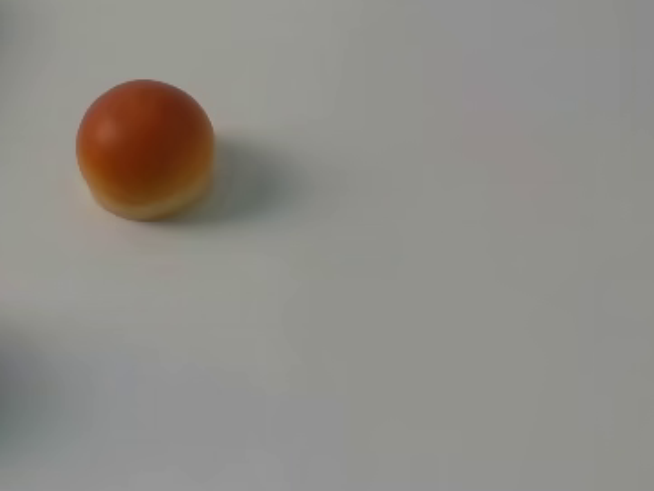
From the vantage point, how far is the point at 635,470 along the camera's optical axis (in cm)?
42.5

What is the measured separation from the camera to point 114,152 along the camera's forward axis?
0.48m

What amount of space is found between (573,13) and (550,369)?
0.24 meters

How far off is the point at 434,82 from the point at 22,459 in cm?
28.3

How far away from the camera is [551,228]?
1.655 ft

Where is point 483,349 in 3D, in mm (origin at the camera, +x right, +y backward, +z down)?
(64, -459, 43)

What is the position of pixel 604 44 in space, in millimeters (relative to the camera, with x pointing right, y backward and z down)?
(143, -590, -105)

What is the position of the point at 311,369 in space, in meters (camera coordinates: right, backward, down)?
(-0.006, -0.450, 0.051)

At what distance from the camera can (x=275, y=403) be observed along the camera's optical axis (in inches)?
17.28

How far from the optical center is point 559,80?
57.1 centimetres

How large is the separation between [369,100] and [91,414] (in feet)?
0.73

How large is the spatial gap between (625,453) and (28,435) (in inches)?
9.06

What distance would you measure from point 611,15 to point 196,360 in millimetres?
308

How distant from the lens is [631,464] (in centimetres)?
42.6

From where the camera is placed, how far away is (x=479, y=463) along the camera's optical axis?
0.42 m

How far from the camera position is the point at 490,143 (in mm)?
540

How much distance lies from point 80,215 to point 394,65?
0.606 ft

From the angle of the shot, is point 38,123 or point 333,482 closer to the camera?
point 333,482

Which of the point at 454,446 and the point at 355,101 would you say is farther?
the point at 355,101

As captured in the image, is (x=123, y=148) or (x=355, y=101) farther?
(x=355, y=101)

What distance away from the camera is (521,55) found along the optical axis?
584 millimetres
